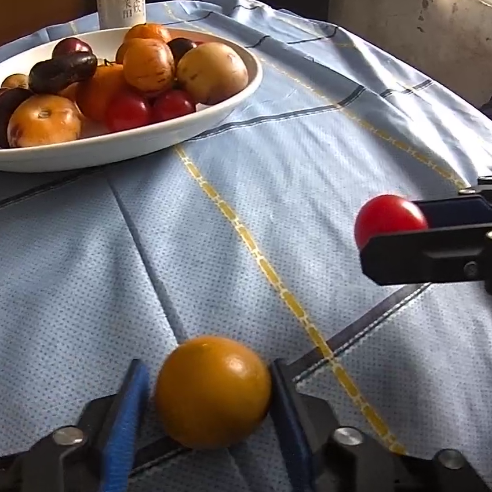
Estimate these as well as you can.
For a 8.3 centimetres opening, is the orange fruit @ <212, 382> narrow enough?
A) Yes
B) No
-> A
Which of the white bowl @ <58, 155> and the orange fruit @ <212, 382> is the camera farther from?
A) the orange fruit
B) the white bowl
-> B
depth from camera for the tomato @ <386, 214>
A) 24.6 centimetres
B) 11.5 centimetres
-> B
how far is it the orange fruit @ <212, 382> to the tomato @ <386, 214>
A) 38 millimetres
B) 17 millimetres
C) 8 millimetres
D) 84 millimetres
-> D
